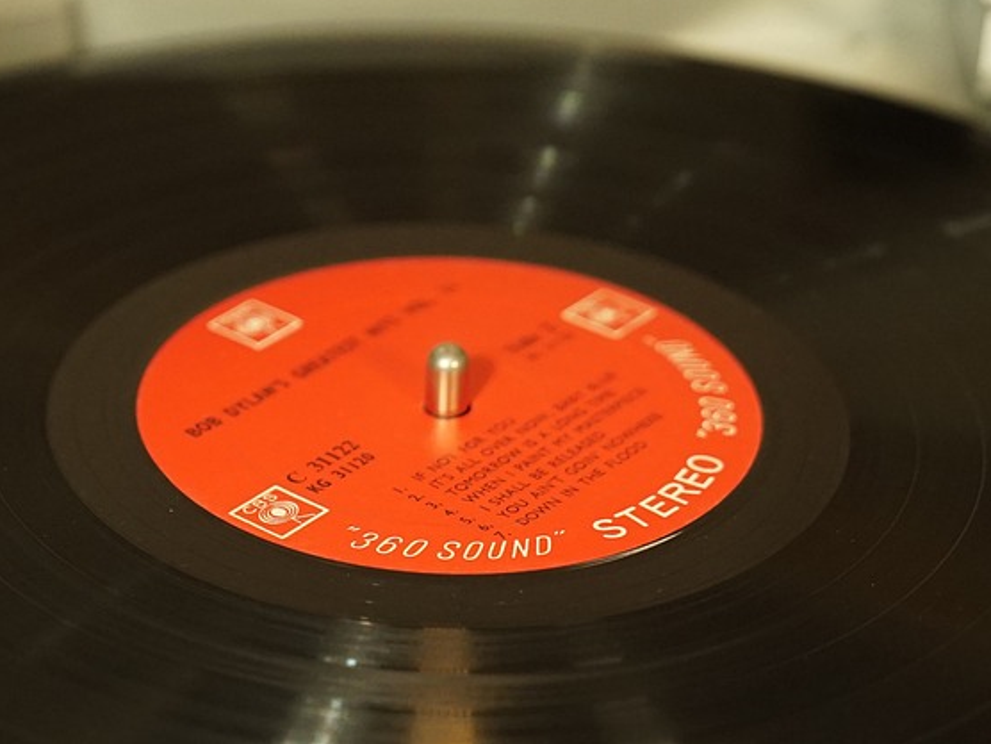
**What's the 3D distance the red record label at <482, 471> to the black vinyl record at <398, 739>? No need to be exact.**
0.08 metres.

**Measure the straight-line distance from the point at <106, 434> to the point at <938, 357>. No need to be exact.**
0.14 metres.

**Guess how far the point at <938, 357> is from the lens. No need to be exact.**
0.56 metres.

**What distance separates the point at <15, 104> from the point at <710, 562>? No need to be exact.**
0.18 metres.

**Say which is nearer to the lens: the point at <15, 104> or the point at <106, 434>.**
The point at <106, 434>.

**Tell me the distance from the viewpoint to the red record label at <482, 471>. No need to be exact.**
0.55 metres.

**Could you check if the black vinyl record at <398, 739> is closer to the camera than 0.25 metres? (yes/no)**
No.

